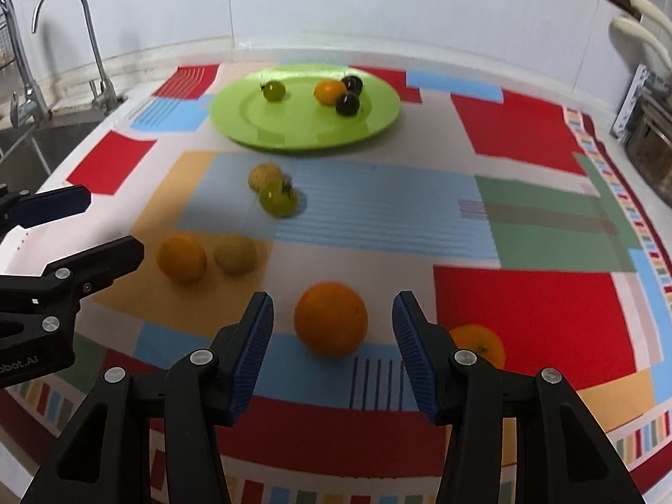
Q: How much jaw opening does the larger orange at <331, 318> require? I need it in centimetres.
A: 3.8 cm
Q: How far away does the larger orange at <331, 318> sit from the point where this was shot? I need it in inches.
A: 5.5 in
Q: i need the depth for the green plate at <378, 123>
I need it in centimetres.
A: 29.7 cm
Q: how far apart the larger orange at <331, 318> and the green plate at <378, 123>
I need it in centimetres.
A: 21.6 cm
